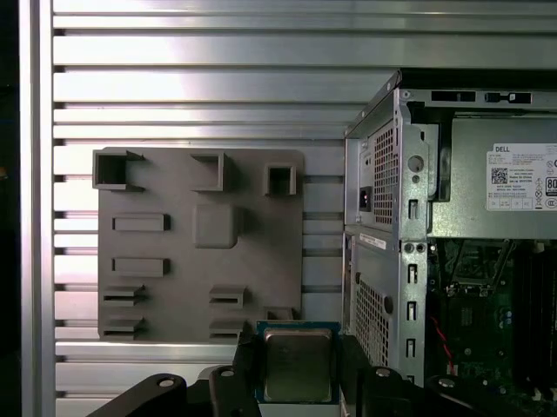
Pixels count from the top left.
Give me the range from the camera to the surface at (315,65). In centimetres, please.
37.2
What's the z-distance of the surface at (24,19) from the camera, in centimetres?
37.2
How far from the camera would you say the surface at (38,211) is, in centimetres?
37.6
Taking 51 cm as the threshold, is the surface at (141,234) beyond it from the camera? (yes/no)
No
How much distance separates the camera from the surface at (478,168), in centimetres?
21.5
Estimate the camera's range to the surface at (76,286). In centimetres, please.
37.6
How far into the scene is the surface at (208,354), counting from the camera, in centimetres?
37.3
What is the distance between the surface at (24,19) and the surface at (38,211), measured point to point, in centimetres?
21.0
